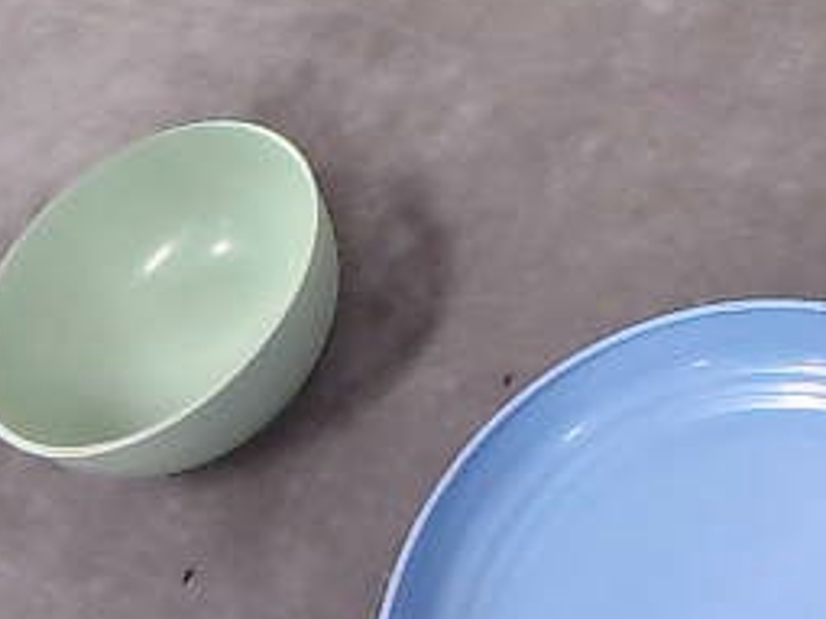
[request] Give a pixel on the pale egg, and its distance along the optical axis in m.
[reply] pale egg not visible
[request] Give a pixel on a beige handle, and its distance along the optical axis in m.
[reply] can't see any beige handle
[request] For this image, determine the depth of the bowl at [157, 299]. (in m) Leave out the unit.
[reply] 0.569
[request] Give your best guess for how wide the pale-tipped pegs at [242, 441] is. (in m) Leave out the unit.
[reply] not found
